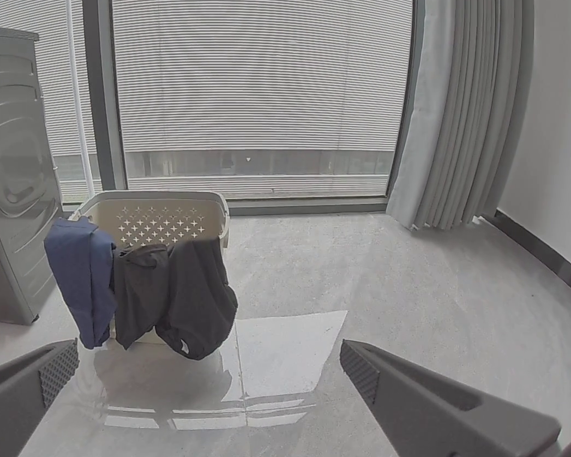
Can you measure the basket near (154, 218) to the spot at (100, 251) (cm)? Answer in a sentence.
Answer:
Taking depth into account, the basket near (154, 218) and the spot at (100, 251) are 27.9 centimeters apart.
Could you check which is nearer to the camera, the basket near (154, 218) or the spot at (100, 251)? Answer in a sentence.
Answer:
Weighing the basket near (154, 218) against the spot at (100, 251) for camera distance, the nearer is the spot at (100, 251).
Order the spot at (305, 188) and the spot at (98, 348) by distance to the camera: which is closest? Answer in a sentence.
Answer:
When the spot at (305, 188) and the spot at (98, 348) are compared by distance to the camera, the closer is the spot at (98, 348).
